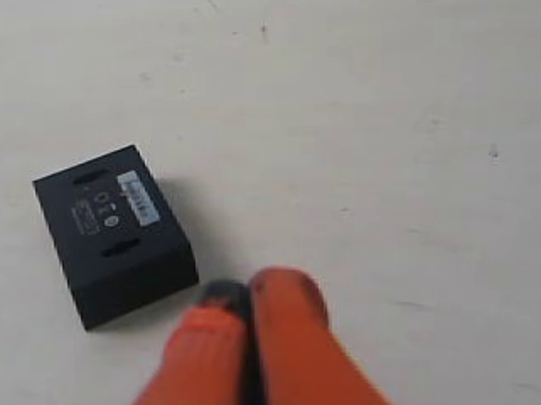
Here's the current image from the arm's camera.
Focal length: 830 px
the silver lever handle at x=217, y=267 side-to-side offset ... not in this picture
